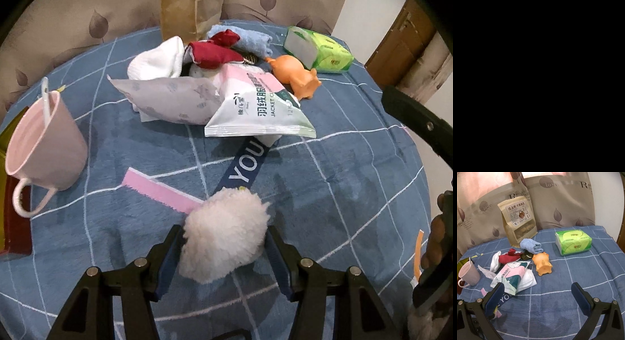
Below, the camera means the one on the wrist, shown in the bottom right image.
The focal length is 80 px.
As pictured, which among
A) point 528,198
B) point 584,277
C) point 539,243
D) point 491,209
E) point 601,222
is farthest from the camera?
point 601,222

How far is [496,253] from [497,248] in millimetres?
189

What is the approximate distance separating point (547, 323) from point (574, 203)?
570 mm

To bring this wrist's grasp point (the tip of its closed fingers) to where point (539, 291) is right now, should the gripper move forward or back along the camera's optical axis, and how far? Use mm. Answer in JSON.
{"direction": "forward", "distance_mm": 81}

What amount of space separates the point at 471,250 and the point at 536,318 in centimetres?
74.5

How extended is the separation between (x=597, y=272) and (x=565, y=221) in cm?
38.5

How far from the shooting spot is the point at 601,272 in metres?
0.211

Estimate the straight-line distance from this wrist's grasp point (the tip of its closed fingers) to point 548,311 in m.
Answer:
0.101

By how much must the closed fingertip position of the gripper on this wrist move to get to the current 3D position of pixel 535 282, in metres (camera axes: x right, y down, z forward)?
(-0.011, 0.036, 0.099)

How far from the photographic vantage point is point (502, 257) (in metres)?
0.249

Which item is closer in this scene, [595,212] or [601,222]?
[595,212]

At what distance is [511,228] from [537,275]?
0.230 metres

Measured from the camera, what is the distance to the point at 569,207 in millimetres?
400

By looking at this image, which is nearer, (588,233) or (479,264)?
(479,264)

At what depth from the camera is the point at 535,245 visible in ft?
0.961

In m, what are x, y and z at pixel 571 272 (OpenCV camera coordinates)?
(0.099, 0.053, 0.238)

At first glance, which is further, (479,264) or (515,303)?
(479,264)

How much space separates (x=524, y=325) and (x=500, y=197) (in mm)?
609

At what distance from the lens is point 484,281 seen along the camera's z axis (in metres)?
0.254

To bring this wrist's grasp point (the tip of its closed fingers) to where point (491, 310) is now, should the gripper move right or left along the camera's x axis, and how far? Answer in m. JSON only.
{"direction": "left", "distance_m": 0.049}

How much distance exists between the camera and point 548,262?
9.39 inches

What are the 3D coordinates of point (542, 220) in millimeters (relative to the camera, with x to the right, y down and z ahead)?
(8, -225, 475)

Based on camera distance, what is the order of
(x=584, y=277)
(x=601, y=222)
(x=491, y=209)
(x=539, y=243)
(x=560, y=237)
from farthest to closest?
1. (x=601, y=222)
2. (x=491, y=209)
3. (x=539, y=243)
4. (x=560, y=237)
5. (x=584, y=277)

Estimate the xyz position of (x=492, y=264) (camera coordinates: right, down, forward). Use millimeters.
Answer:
(-189, 31, 269)

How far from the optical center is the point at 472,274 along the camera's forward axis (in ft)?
0.755

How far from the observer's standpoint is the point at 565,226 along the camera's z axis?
1.637 ft

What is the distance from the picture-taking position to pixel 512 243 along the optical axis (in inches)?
15.98
